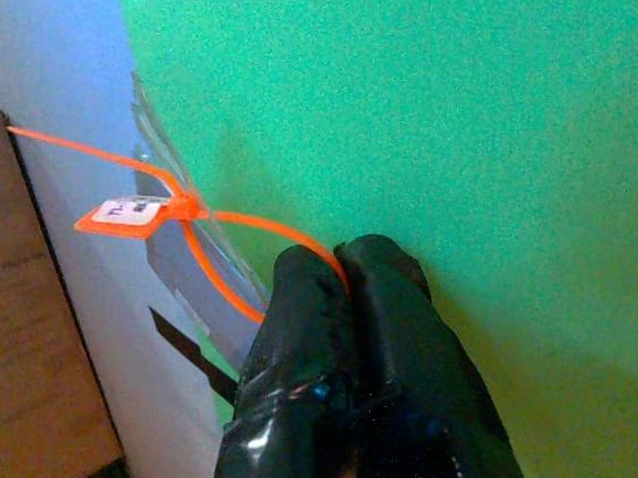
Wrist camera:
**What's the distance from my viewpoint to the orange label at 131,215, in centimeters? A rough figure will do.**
10

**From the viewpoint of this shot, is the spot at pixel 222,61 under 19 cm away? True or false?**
True.

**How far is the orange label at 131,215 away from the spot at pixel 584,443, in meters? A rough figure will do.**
0.11

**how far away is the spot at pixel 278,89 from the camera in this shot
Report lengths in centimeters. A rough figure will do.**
11

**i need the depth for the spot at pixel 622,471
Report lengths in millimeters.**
83

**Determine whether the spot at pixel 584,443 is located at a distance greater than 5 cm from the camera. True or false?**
True.

